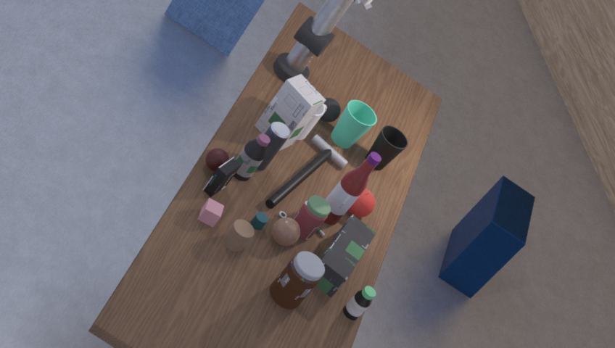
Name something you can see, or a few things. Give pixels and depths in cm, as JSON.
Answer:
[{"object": "cup", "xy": [388, 145], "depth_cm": 307.4}, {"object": "block", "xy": [211, 212], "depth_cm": 265.6}]

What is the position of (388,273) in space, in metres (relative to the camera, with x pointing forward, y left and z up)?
(4.164, -0.288, -0.355)

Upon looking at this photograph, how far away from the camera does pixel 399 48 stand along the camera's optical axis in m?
5.21

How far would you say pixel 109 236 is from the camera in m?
3.61

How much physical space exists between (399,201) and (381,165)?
4.22 inches

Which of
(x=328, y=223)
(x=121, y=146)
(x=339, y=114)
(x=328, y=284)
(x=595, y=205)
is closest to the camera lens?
(x=328, y=284)

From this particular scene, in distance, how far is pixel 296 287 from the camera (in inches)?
101.34

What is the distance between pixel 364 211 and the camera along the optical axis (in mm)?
2933

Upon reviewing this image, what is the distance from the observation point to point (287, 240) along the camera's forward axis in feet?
8.94

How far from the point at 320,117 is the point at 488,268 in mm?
1320

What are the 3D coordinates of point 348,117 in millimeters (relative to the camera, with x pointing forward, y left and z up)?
(3068, -108, 148)

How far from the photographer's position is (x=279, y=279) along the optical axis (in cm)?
260.4

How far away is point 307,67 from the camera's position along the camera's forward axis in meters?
3.24

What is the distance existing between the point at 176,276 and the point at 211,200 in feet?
0.76

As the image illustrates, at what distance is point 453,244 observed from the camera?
4.36m

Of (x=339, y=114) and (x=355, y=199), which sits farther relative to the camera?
(x=339, y=114)

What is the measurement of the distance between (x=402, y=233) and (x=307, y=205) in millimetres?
1643

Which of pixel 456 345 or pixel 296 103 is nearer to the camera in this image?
pixel 296 103
